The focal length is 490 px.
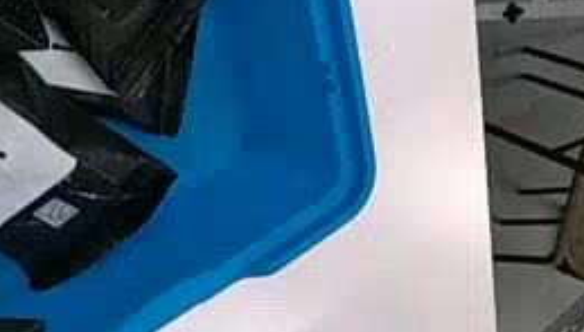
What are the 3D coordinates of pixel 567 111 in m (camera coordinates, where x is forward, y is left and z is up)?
(2.073, -1.060, 0.208)

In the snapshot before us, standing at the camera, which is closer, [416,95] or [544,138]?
[416,95]

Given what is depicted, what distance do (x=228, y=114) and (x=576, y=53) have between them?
2.079 m

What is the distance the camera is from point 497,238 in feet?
6.548

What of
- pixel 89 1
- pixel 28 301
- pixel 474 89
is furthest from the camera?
pixel 474 89

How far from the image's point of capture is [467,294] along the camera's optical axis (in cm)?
48.6

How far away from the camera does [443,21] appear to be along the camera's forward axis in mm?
372

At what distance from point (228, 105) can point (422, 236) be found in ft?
0.736

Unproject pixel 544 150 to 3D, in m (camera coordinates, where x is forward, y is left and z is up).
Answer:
(1.322, -0.626, 0.038)

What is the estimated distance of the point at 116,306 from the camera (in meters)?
0.202

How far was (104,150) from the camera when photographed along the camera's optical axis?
195 mm

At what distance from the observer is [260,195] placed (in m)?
0.256

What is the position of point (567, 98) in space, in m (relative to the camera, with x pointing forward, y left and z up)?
(2.049, -1.047, 0.258)

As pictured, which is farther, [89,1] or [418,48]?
[418,48]

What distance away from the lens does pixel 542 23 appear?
71.82 inches

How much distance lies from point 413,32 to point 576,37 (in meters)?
1.914

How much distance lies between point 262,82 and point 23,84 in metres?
0.123

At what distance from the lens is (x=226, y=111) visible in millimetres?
274

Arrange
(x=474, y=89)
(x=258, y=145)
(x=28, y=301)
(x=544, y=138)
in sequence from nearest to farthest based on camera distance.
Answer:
(x=28, y=301)
(x=258, y=145)
(x=474, y=89)
(x=544, y=138)

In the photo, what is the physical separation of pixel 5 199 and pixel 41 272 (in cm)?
4.7

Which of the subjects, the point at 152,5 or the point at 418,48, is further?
the point at 418,48

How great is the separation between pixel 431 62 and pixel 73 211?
27.9 centimetres

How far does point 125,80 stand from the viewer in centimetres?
20.0
